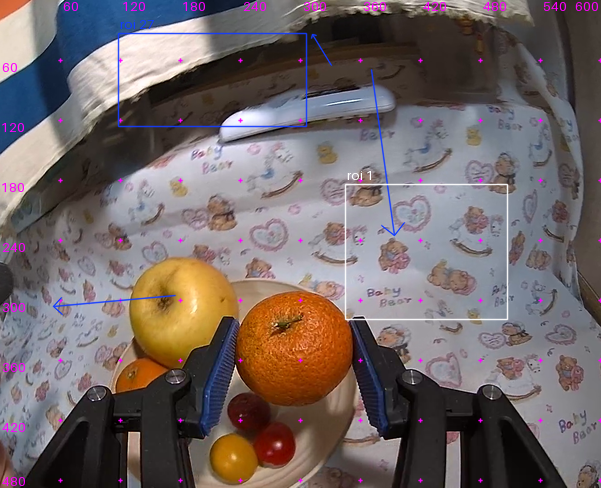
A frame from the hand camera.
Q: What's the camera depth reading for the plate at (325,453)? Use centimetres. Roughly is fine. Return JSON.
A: {"value_cm": 11}
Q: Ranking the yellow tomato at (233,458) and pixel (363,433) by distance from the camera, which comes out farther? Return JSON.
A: {"value": "pixel (363,433)"}
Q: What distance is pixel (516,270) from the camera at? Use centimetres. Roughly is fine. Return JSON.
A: {"value_cm": 22}
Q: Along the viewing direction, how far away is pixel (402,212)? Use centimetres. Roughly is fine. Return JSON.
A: {"value_cm": 24}
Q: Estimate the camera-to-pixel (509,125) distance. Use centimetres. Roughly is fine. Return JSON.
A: {"value_cm": 18}
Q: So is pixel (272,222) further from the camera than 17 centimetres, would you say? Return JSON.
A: {"value": true}
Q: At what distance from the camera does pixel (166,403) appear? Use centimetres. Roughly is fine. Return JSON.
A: {"value_cm": 6}
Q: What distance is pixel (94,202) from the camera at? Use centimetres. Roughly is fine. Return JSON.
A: {"value_cm": 24}
